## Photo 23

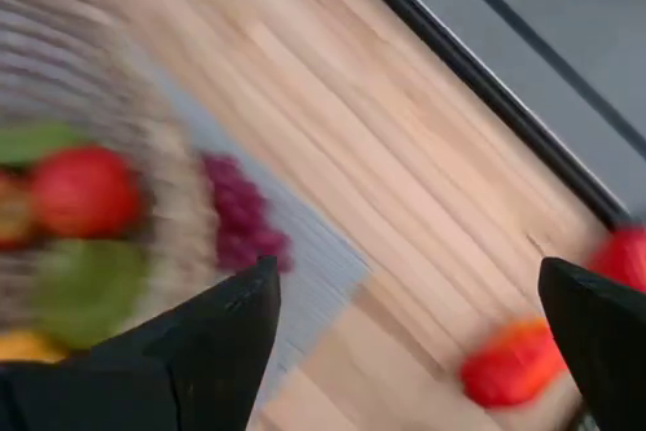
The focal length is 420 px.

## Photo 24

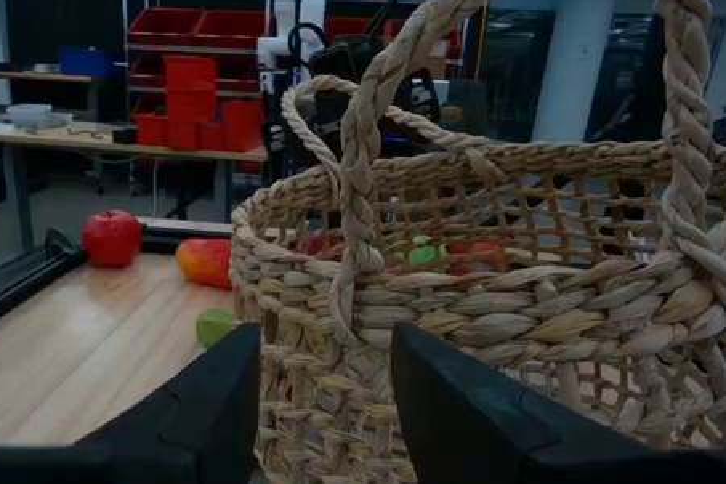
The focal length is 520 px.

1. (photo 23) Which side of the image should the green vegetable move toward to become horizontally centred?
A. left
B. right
B
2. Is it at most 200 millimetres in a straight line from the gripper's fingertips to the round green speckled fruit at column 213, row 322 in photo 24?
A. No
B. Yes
A
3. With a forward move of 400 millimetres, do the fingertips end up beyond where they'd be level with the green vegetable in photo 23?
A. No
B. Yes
B
